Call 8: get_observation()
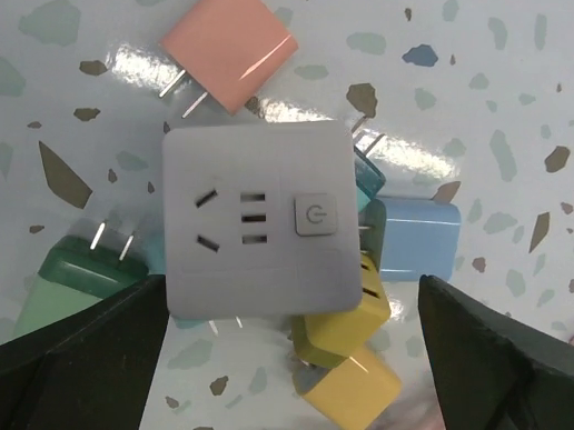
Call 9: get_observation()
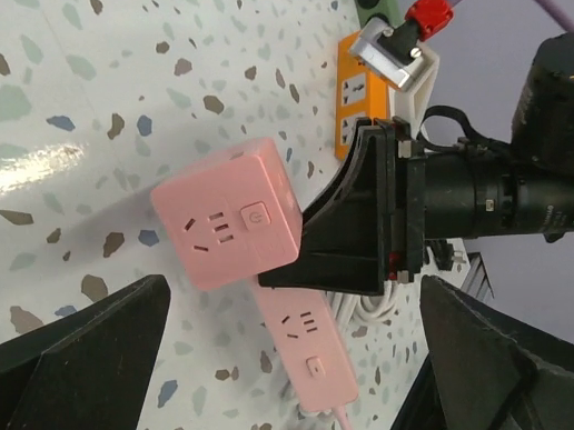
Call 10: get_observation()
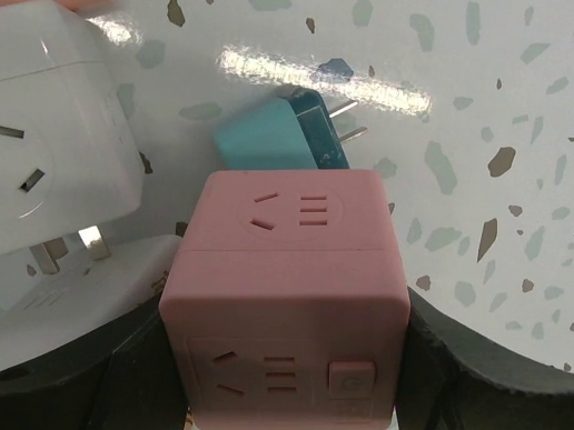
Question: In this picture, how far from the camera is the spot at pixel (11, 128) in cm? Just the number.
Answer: 11.3

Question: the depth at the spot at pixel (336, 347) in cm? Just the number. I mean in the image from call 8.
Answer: 19.6

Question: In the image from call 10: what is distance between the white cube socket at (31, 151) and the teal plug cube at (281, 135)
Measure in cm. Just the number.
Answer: 8.2

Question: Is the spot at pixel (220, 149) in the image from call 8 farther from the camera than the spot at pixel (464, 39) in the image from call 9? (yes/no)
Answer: no

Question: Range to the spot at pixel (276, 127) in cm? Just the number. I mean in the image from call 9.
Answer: 42.4

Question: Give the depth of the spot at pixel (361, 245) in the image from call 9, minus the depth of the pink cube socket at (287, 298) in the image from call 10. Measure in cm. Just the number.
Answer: 16.3

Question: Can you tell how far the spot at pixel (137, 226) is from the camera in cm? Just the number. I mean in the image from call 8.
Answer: 21.2

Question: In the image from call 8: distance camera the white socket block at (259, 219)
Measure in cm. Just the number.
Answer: 12.0

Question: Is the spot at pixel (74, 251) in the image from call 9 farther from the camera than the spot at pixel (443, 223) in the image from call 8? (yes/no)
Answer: yes

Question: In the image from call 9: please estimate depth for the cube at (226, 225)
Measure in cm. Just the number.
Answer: 21.3

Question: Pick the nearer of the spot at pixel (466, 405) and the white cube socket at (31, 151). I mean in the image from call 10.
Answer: spot at pixel (466, 405)

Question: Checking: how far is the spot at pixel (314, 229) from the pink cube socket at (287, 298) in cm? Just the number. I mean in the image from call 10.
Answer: 2.5

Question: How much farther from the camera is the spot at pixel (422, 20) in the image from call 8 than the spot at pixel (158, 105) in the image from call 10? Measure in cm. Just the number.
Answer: 4.0

